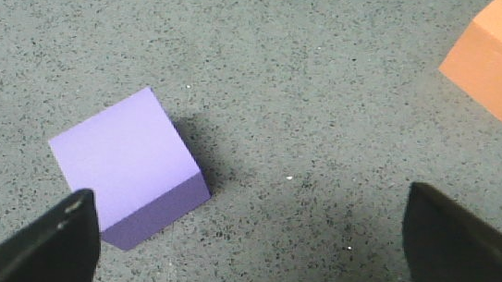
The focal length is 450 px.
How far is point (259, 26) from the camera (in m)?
0.35
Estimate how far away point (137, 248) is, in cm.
27.9
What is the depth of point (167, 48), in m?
0.34
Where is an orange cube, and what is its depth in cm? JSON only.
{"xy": [497, 62], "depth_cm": 28.3}
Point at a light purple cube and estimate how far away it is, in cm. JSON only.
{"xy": [128, 153], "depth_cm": 24.3}
